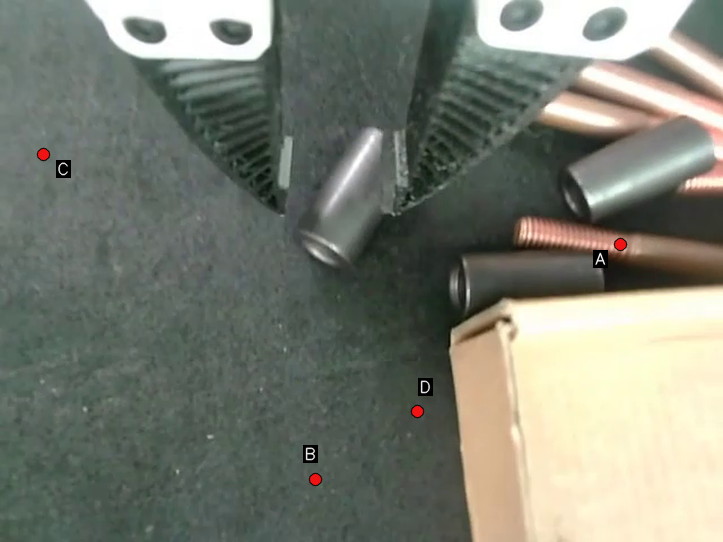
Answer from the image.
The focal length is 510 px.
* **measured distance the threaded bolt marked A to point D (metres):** 0.074
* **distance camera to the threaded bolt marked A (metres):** 0.144
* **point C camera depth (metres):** 0.147
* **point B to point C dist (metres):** 0.119
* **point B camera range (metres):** 0.132
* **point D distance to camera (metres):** 0.139
